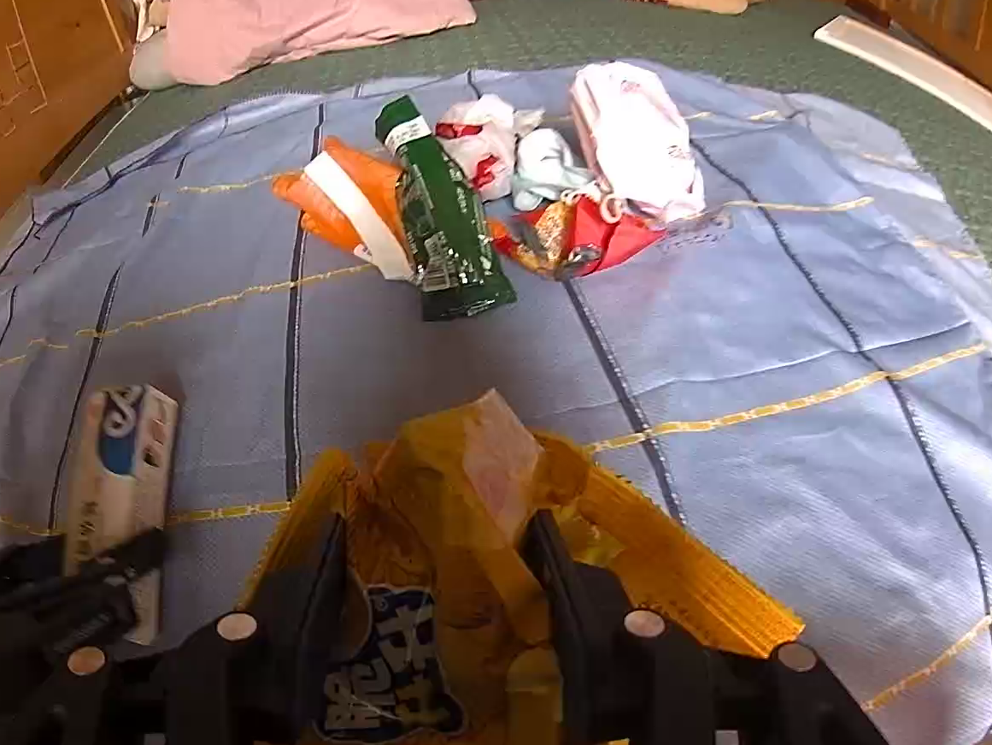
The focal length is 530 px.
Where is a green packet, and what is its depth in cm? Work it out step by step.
Pixel: (461, 279)
Edges: (401, 218), (476, 193)
Size in pixels = √((476 − 401)² + (218 − 193)²) = 79 px
Real size ≈ 4.5 cm
Depth = focal length × real size / size in pixels = 530 × 4.5 / 79 = 30.2 cm
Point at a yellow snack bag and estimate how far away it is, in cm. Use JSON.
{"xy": [438, 723], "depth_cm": 8.1}
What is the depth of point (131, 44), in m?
0.727
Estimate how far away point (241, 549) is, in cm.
22.4
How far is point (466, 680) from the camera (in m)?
0.086
